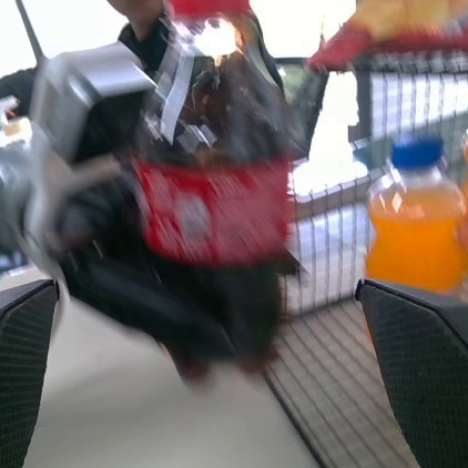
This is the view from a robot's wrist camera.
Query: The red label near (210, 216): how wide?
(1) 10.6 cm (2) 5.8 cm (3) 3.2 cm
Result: 3
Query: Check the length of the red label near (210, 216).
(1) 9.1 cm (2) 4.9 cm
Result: 2
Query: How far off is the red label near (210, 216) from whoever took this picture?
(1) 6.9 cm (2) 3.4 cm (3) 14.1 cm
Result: 3
